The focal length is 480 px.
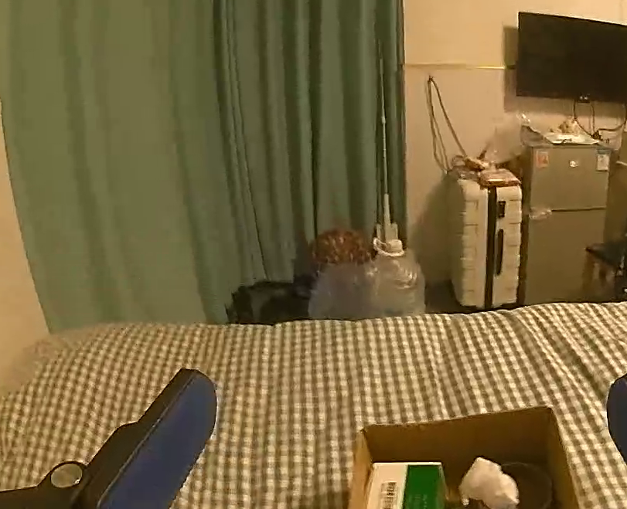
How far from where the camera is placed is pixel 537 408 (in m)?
0.45

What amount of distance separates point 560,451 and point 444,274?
2.14 metres

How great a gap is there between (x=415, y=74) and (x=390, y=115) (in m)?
0.24

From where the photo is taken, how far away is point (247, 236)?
8.372 ft

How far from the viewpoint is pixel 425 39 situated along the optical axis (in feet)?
7.00

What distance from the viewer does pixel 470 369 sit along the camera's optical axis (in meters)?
0.70

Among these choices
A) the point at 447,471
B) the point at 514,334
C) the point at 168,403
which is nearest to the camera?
the point at 168,403

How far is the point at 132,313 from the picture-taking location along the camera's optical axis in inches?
56.77

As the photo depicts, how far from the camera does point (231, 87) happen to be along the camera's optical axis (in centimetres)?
229.8

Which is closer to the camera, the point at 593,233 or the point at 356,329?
the point at 356,329

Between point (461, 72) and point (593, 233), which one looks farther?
point (461, 72)

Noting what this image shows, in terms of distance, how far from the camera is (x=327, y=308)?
2.06 metres

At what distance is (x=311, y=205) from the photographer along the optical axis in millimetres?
2533

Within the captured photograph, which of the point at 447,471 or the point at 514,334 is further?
the point at 514,334

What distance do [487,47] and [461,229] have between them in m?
0.95

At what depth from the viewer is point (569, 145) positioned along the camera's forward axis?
72.34 inches

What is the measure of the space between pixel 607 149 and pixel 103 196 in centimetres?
204.1

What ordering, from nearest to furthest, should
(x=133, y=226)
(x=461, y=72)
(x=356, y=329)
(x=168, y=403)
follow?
(x=168, y=403) < (x=356, y=329) < (x=133, y=226) < (x=461, y=72)

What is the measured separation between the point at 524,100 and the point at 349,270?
47.89 inches

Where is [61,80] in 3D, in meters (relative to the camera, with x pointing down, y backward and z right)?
(-0.433, -1.064, -0.682)

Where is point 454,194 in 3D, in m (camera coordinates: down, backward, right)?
(-0.283, -2.146, 0.654)

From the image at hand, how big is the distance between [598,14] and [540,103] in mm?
616

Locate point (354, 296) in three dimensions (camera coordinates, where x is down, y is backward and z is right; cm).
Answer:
(18.1, -202.2, 17.2)
